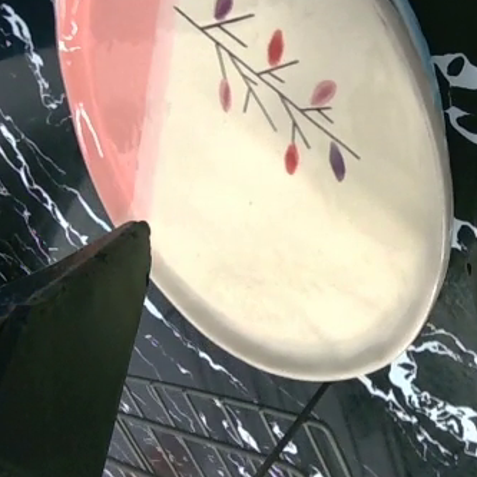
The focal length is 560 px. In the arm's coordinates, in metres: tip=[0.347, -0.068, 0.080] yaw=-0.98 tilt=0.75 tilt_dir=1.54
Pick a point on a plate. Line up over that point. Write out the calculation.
Plate: pixel (247, 83)
Spot straight below the gripper: (380, 186)
Gap right in the picture ~ -0.059 m
Gap up in the picture ~ 0.022 m
Picture right, in the arm's axes = (cos(yaw), sin(yaw)) = (cos(-0.98), sin(-0.98)) = (0.557, -0.830)
Picture up, in the arm's axes = (-sin(yaw), cos(yaw)) = (0.830, 0.557)
Move = gap right * picture right + gap up * picture up = -0.059 * (0.557, -0.830) + 0.022 * (0.830, 0.557) = (-0.015, 0.061) m
New position = tip + move = (0.347, -0.068) + (-0.015, 0.061) = (0.332, -0.007) m
Length of the move = sqrt((-0.015)**2 + 0.061**2) = 0.063 m
Lined up to begin with (within 0.02 m)? 0.063 >= 0.02, so no
